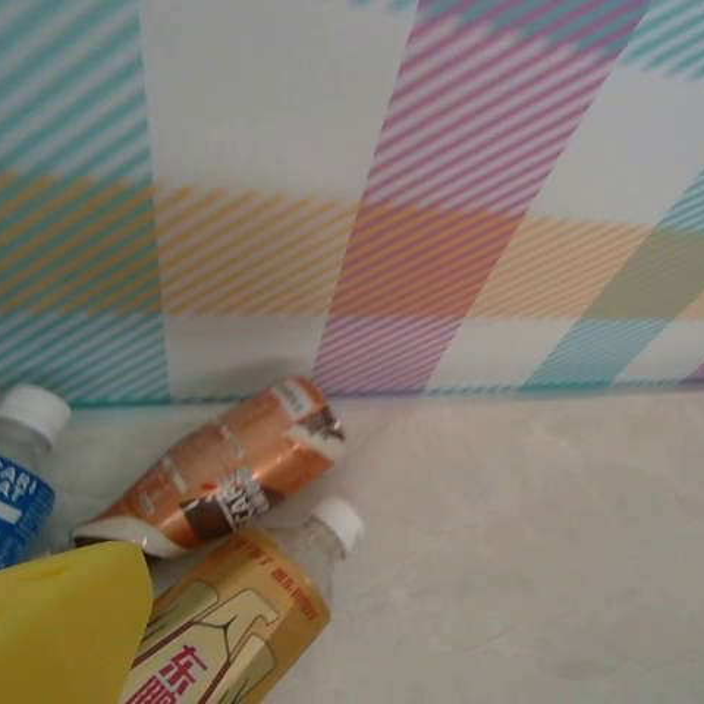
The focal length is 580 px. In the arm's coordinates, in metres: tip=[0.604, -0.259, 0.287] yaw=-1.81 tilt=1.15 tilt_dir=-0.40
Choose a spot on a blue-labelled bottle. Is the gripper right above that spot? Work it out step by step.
Blue-labelled bottle: at (11, 499)
Going straight down, the gripper lands: below the picture
Error right in the picture ~ -0.128 m
Error up in the picture ~ 0.077 m
Picture right, in the arm's axes = (cos(yaw), sin(yaw)) = (cos(-1.81), sin(-1.81)) = (-0.237, -0.972)
Picture up, in the arm's axes = (-sin(yaw), cos(yaw)) = (0.972, -0.237)
Move = error right * picture right + error up * picture up = -0.128 * (-0.237, -0.972) + 0.077 * (0.972, -0.237) = (0.105, 0.106) m
Goal = tip + move = (0.604, -0.259) + (0.105, 0.106) = (0.709, -0.153) m
Distance to move = sqrt(0.105**2 + 0.106**2) = 0.149 m
Lined up (within 0.02 m)? 0.149 >= 0.02, so no
